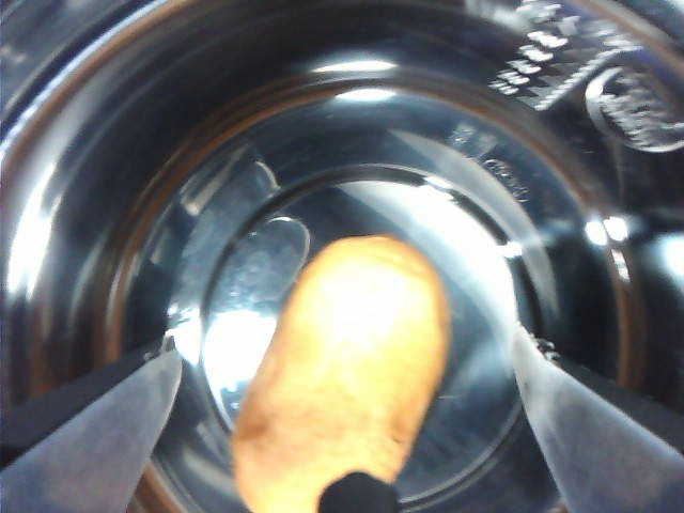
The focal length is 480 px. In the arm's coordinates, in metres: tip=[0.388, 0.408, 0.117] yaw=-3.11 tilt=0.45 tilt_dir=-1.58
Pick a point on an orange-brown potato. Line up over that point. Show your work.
Orange-brown potato: pixel (342, 363)
Spot straight below the gripper: (350, 348)
Gap right in the picture ≈ -0.002 m
Gap up in the picture ≈ -0.004 m
Picture right, in the arm's axes = (cos(yaw), sin(yaw)) = (cos(-3.11), sin(-3.11)) = (-1.000, -0.032)
Picture up, in the arm's axes = (-sin(yaw), cos(yaw)) = (0.032, -1.000)
Move = gap right × picture right + gap up × picture up = -0.002 × (-1.000, -0.032) + (-0.004) × (0.032, -1.000) = (0.002, 0.004) m
Target = tip + move = (0.388, 0.408) + (0.002, 0.004) = (0.390, 0.412) m
Distance to move = √(0.002² + 0.004²) = 0.004 m
Lined up already (within 0.02 m)? 0.004 < 0.02, so yes
